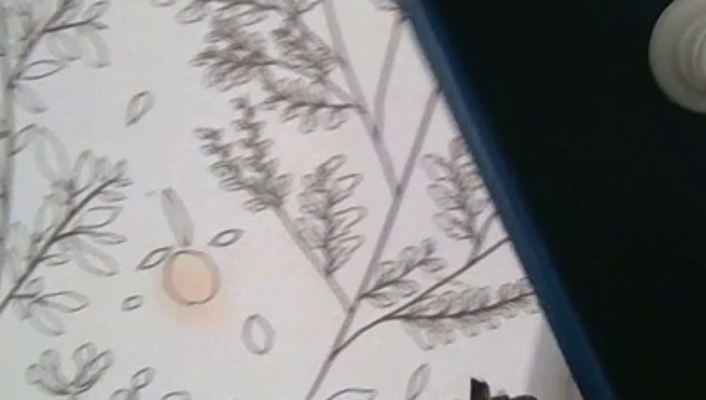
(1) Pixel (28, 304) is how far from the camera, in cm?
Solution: ~13.9 centimeters
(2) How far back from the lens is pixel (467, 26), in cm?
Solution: ~10.7 centimeters
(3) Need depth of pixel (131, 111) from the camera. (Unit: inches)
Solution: ~4.9 inches
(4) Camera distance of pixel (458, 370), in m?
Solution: ~0.118 meters
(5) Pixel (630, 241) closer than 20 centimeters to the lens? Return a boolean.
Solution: true
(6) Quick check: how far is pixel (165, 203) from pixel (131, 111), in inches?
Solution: ~0.6 inches
